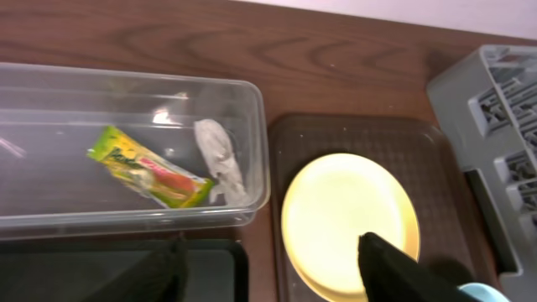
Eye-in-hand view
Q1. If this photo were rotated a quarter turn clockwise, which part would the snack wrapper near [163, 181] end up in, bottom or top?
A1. top

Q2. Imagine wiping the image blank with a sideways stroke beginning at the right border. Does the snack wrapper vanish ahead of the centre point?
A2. no

